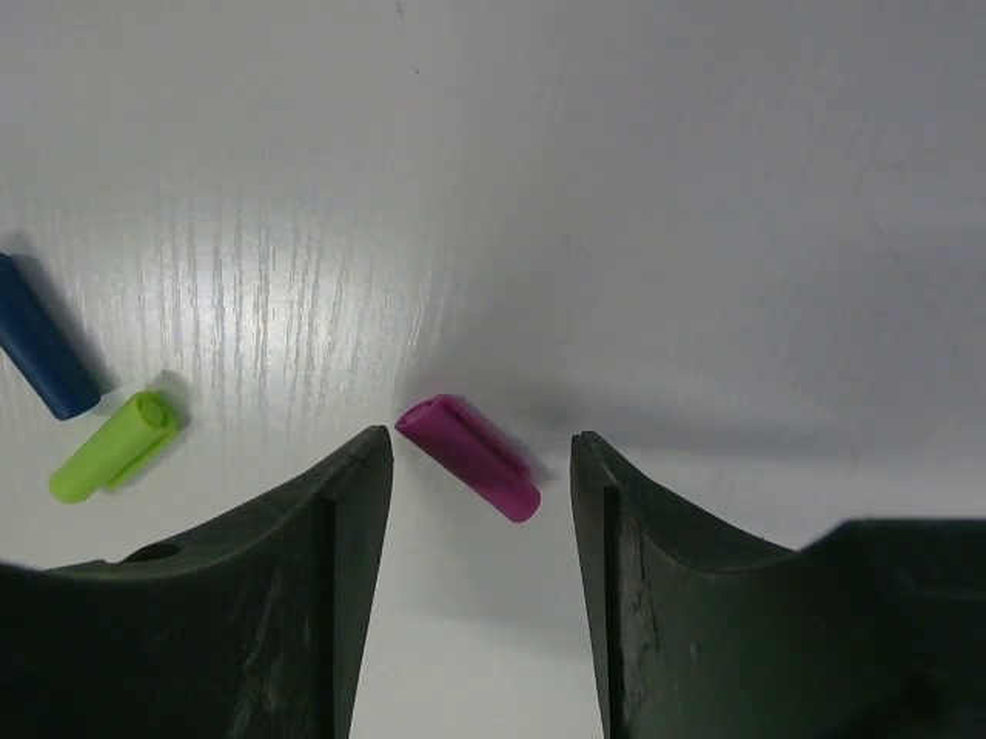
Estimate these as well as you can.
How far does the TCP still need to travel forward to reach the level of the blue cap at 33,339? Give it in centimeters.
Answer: 1.2 centimeters
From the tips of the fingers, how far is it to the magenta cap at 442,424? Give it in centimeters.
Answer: 1.2 centimeters
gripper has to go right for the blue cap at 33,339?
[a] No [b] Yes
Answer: a
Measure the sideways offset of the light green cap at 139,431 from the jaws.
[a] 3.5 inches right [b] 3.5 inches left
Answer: b
